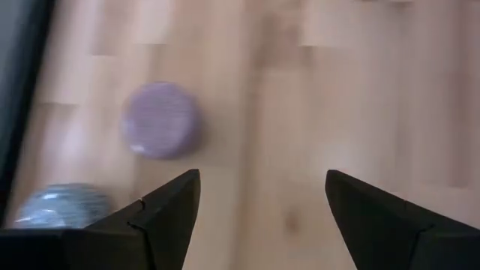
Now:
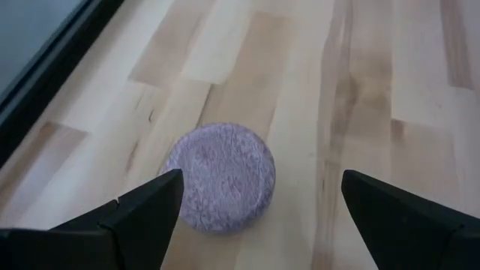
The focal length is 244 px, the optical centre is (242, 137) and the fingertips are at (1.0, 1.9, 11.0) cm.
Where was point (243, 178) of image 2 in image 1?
[170, 120]
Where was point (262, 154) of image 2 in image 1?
[181, 101]
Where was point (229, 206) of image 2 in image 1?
[162, 141]
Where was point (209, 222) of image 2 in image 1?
[151, 152]
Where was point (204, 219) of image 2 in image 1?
[147, 151]
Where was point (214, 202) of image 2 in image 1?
[153, 139]
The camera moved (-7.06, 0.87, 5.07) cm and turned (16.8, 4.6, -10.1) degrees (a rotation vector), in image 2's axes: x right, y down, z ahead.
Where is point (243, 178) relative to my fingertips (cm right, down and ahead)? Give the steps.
Same point in image 1: (170, 120)
Lens distortion: small
With the camera's turn undone = (170, 120) rotated by (-16.8, -4.6, 10.1) degrees = (145, 178)
Shift in x = 145 - 243 = -98 px
Pixels from centre = 145 - 242 = -97 px
Depth = (focal length × move right - pixels from centre × move ahead) / shift = (244 × (-7.06) - (-97) × 5.07) / (-98) = (-1722.64 - (-491.79)) / (-98) = -1230.85 / (-98) = 12.6 cm
Right of the camera = (x - centre x) × depth / focal length = (243 - 242) × 12.6 / 244 = 0.1 cm
Down from the camera = (y - centre y) × depth / focal length = (178 - 137) × 12.6 / 244 = 2.1 cm
Offset = (right, down, depth) - fingertips = (0.1, 2.1, 12.6) - (1.0, 1.9, 11.0) = (-0.9, 0.2, 1.6) cm
Would closing now pinch that exact spot? maybe
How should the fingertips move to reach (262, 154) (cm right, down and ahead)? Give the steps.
Same point in image 1: (181, 101)
Lens distortion: small
With the camera's turn undone = (181, 101) rotated by (-16.8, -4.6, 10.1) degrees = (161, 161)
Shift in x = 161 - 262 = -101 px
Pixels from centre = 161 - 242 = -81 px
Depth = (focal length × move right - pixels from centre × move ahead) / shift = (244 × (-7.06) - (-81) × 5.07) / (-101) = (-1722.64 - (-410.67)) / (-101) = -1311.97 / (-101) = 13.0 cm
Right of the camera = (x - centre x) × depth / focal length = (262 - 242) × 13.0 / 244 = 1.1 cm
Down from the camera = (y - centre y) × depth / focal length = (154 - 137) × 13.0 / 244 = 0.9 cm
Offset = (right, down, depth) - fingertips = (1.1, 0.9, 13.0) - (1.0, 1.9, 11.0) = (0.1, -1.0, 2.0) cm
Would closing now pinch that exact spot? no
